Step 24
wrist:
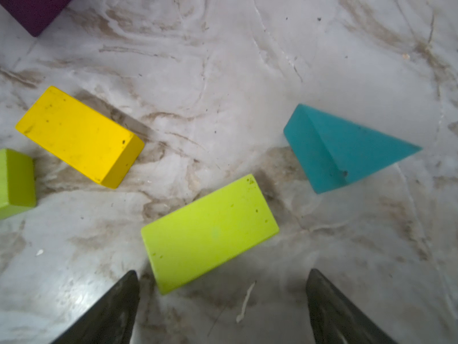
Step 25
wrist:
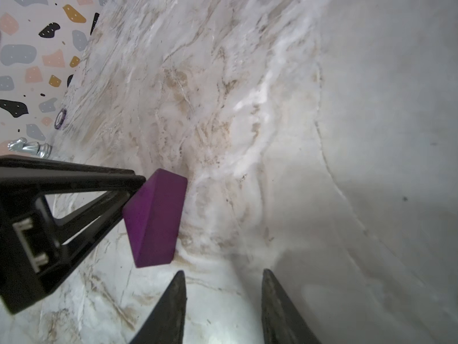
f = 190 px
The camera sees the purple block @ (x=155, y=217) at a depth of 12 centimeters.
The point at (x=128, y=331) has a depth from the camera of 14 centimeters.
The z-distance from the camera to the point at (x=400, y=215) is 8 centimeters.
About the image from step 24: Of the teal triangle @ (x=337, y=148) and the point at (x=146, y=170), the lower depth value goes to the teal triangle @ (x=337, y=148).
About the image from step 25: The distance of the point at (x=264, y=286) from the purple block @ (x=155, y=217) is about 8 centimeters.
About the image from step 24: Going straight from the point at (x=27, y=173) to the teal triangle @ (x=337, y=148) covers 16 centimeters.
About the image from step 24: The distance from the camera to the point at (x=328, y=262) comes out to 10 centimeters.
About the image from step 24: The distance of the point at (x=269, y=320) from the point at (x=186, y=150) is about 9 centimeters.
